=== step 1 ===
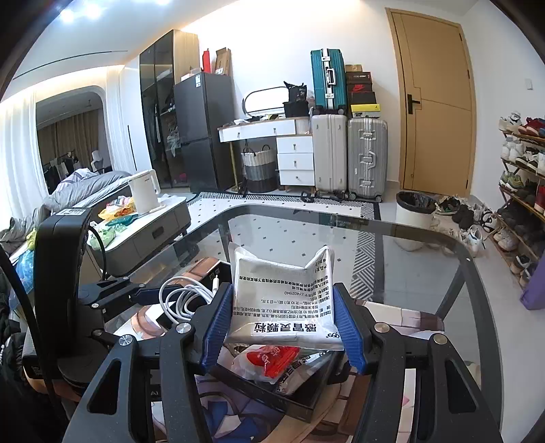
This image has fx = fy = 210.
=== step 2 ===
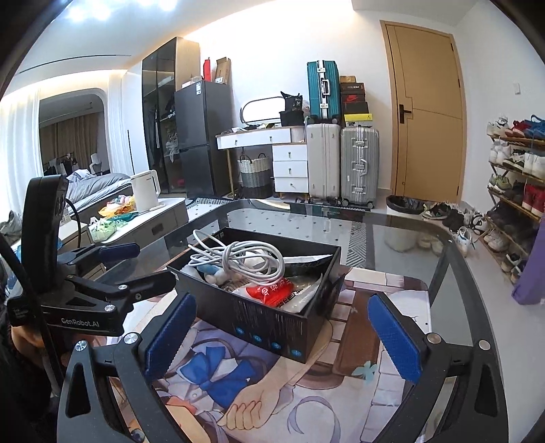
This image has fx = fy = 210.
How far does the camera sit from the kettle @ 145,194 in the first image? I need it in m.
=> About 0.952 meters.
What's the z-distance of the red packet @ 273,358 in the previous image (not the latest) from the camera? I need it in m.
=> 0.143 meters.
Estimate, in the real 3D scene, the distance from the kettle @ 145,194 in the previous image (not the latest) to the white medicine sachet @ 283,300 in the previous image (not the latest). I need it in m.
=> It comes to 1.155 meters.
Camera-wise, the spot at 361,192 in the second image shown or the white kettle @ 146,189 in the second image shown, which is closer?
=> The white kettle @ 146,189 in the second image shown, it seems.
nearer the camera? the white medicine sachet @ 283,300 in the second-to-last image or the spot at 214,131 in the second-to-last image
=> It looks like the white medicine sachet @ 283,300 in the second-to-last image is nearer.
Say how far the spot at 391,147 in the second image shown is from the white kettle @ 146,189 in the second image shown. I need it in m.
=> It's about 2.241 meters.
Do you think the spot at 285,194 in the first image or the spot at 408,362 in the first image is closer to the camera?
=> I'd say the spot at 408,362 in the first image.
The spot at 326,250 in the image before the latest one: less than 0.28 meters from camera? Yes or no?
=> yes
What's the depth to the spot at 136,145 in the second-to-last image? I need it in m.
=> Roughly 2.431 meters from the viewpoint.
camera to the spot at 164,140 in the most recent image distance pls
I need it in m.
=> Depth: 2.336 meters.
